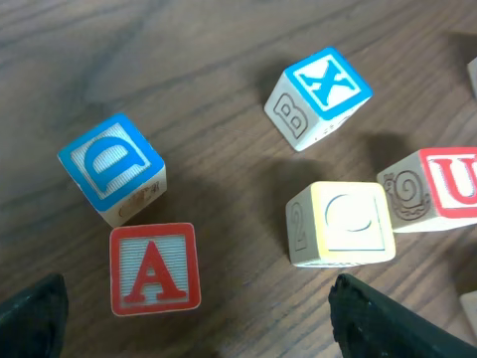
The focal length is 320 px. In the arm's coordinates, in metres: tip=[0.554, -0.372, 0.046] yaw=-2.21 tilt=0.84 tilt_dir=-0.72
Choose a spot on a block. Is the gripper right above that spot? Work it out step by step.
Block: at (112, 163)
Spot straight below the gripper: (189, 295)
Error right in the image ≈ -0.029 m
Error up in the image ≈ 0.046 m
Image right, in the arm's axes = (cos(yaw), sin(yaw)) = (cos(-2.21), sin(-2.21)) = (-0.597, -0.803)
Image up, in the arm's axes = (-sin(yaw), cos(yaw)) = (0.803, -0.597)
Move = error right * image right + error up * image up = -0.029 * (-0.597, -0.803) + 0.046 * (0.803, -0.597) = (0.054, -0.004) m
Target = tip + move = (0.554, -0.372) + (0.054, -0.004) = (0.608, -0.376) m
Distance to move = sqrt(0.054^2 + (-0.004)^2) = 0.054 m
Lined up (within 0.02 m)? 0.054 >= 0.02, so no
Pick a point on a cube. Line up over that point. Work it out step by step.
Cube: at (338, 218)
Spot straight below the gripper: (189, 295)
Error right in the image ≈ 0.055 m
Error up in the image ≈ 0.027 m
Image right, in the arm's axes = (cos(yaw), sin(yaw)) = (cos(-2.21), sin(-2.21)) = (-0.597, -0.803)
Image up, in the arm's axes = (-sin(yaw), cos(yaw)) = (0.803, -0.597)
Move = error right * image right + error up * image up = 0.055 * (-0.597, -0.803) + 0.027 * (0.803, -0.597) = (-0.011, -0.060) m
Target = tip + move = (0.554, -0.372) + (-0.011, -0.060) = (0.543, -0.432) m
Distance to move = sqrt((-0.011)^2 + (-0.060)^2) = 0.061 m
Lined up already (within 0.02 m)? 0.061 >= 0.02, so no
